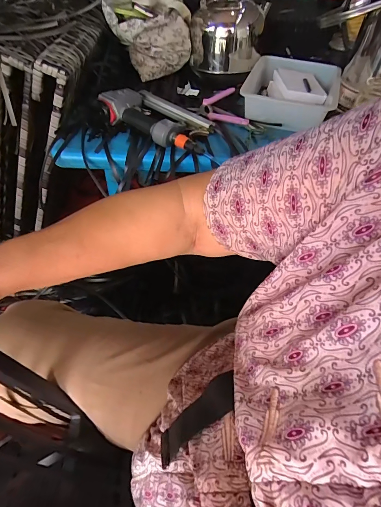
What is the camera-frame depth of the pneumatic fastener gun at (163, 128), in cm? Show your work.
Edge pixels: (100, 101), (204, 149)
True size parallel to the image plane ≈ 25.6 cm
Size in the image = √((204 - 100)² + (149 - 101)²) = 115 px
Focal length ≈ 310 px
Distance from the camera = focal length · true size / size in the image = 310 · 25.6 / 115 = 69.0 cm
